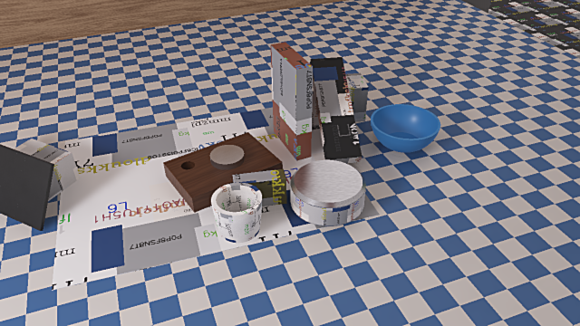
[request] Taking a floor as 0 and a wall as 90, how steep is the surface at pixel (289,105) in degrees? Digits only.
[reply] 90
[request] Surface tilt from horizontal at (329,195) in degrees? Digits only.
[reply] 0
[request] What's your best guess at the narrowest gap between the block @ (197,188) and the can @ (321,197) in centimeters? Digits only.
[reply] 3.2
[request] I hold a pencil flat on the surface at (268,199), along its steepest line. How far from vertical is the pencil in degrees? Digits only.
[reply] 0
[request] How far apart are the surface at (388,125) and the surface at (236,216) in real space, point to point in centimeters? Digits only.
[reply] 29.2
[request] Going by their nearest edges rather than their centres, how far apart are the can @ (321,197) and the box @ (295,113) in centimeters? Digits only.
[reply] 4.9
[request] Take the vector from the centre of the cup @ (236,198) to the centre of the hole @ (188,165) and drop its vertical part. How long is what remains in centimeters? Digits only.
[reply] 11.2
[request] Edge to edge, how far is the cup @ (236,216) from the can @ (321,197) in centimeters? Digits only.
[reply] 3.8
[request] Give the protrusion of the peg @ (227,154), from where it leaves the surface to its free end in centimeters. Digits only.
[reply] 0.9
